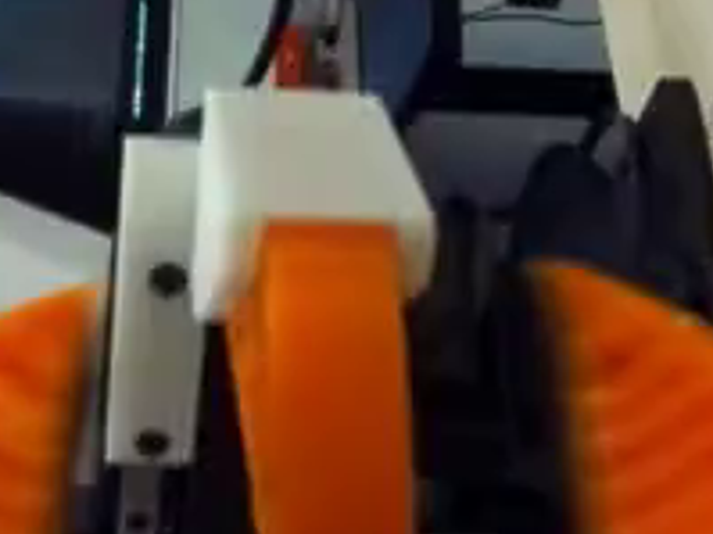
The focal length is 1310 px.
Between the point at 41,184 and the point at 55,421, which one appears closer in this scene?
the point at 55,421

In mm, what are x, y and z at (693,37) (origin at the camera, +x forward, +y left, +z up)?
(478, -121, 83)

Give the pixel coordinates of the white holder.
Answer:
(270, 166)

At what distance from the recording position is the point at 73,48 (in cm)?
240.2

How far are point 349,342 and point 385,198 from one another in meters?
0.03

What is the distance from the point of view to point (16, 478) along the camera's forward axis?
0.530 feet

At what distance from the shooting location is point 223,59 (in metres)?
2.33

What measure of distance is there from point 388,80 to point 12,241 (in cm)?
69.7

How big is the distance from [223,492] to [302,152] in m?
0.10

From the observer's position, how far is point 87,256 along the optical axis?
0.29 m

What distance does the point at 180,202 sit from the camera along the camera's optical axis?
256 millimetres

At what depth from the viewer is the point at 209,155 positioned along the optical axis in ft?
0.75

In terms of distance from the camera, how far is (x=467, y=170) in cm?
238.8

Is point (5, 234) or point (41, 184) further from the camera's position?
point (41, 184)

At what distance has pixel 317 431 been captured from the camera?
18.0 cm

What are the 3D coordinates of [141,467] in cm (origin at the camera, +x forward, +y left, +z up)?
(29.2, 4.8, -4.5)

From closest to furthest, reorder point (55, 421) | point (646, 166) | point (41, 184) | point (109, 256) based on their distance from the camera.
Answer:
point (55, 421) < point (109, 256) < point (41, 184) < point (646, 166)
